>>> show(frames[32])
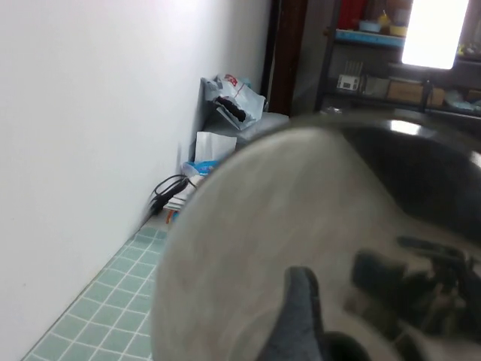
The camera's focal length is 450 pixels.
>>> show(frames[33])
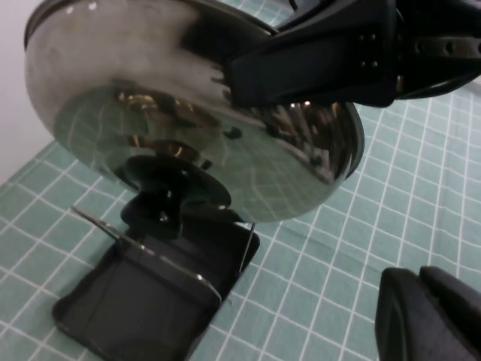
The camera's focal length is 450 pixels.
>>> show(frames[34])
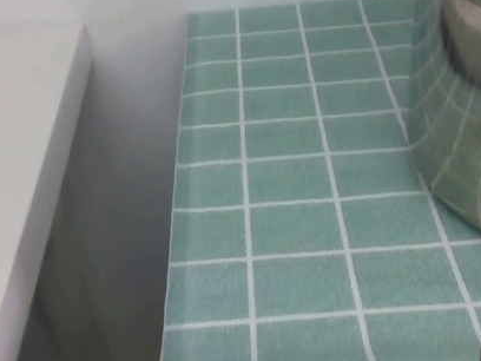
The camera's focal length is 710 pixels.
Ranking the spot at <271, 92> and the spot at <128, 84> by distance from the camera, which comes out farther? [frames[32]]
The spot at <271, 92>.
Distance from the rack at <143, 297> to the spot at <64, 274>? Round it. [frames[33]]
9 cm.
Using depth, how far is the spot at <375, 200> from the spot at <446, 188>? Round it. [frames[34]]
4 cm.
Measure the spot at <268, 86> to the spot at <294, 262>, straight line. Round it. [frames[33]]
39 cm.
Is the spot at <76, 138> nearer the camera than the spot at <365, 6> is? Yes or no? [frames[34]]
No.
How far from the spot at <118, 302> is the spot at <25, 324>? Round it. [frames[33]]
9 cm.
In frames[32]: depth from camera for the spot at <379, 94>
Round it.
402 cm.
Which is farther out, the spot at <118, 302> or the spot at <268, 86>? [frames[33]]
The spot at <118, 302>.
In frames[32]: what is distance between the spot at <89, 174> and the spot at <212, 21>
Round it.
88 cm.
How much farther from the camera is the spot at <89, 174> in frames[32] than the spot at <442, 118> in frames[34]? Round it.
44 cm.
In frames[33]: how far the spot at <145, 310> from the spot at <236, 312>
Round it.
10 cm.
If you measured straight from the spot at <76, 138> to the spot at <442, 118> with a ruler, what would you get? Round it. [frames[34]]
39 cm.
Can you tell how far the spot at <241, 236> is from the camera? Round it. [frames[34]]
36 cm.
